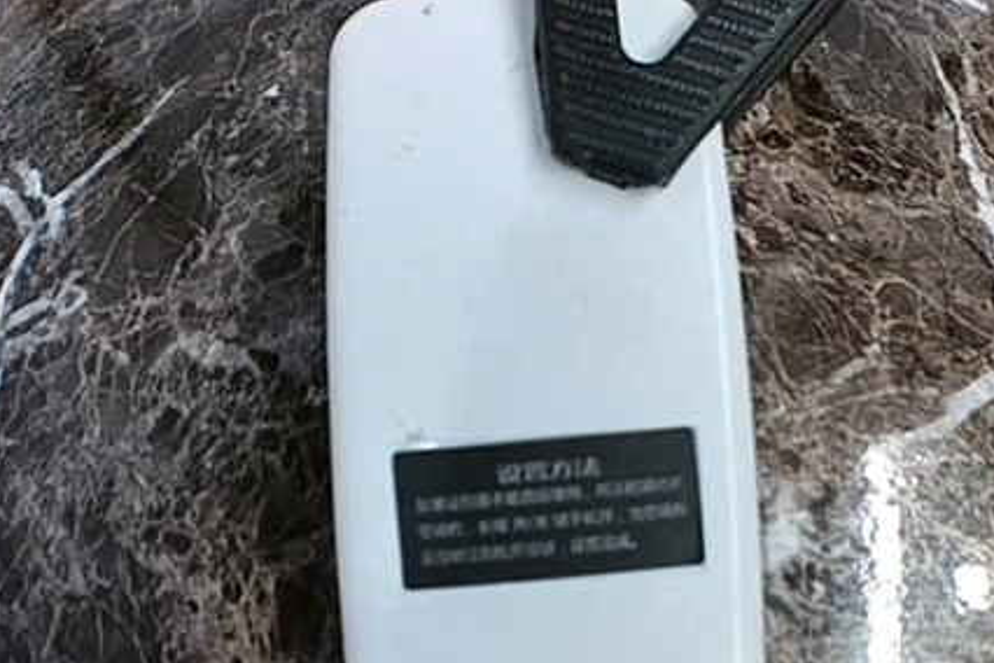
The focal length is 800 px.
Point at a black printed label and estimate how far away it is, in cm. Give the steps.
Location: (565, 505)
Edge pixels: (401, 522), (698, 496)
Span in pixels = sqrt((698 - 401)^2 + (522 - 496)^2) = 298 px
Actual span: about 3.6 cm
Depth = focal length * actual span / span in pixels = 800 * 3.6 / 298 = 9.7 cm
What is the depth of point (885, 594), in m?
0.127
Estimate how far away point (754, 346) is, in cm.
14.4
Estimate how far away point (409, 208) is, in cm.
9.7
